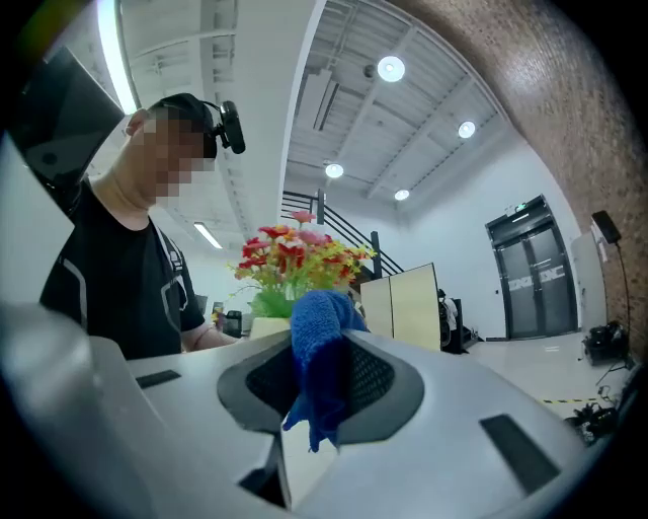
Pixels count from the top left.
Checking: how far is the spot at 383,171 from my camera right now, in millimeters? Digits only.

5247

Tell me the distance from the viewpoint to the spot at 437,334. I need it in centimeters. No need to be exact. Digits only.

164

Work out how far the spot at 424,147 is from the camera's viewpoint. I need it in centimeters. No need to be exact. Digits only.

395

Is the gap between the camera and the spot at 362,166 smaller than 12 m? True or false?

True.

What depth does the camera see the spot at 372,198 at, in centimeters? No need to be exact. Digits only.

630

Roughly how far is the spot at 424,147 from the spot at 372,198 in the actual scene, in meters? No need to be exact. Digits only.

2.91

